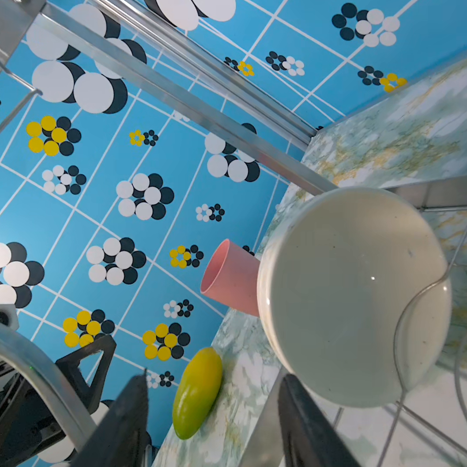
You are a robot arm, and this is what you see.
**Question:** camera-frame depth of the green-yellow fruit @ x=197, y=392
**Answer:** Roughly 43.7 cm.

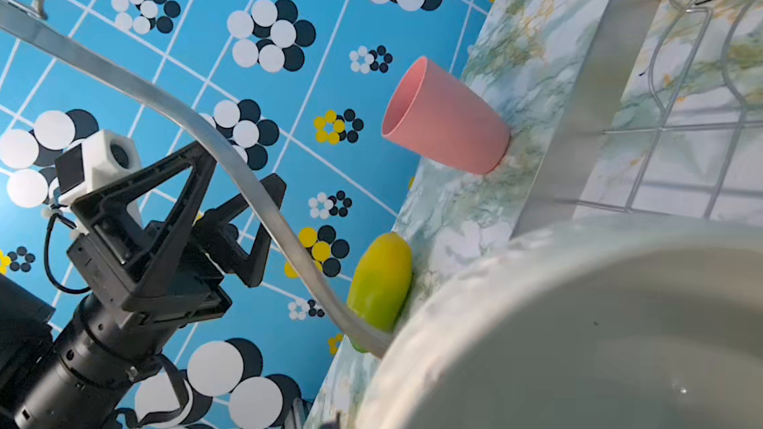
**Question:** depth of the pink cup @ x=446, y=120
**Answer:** Roughly 40.0 cm.

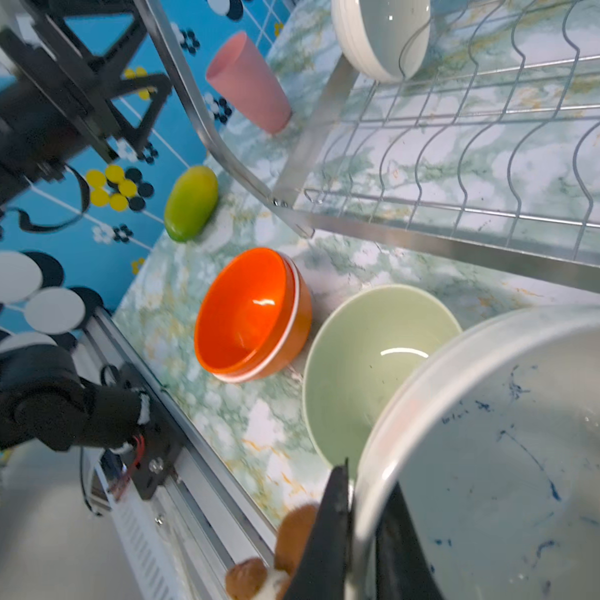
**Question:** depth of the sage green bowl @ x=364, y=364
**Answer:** Roughly 26.3 cm.

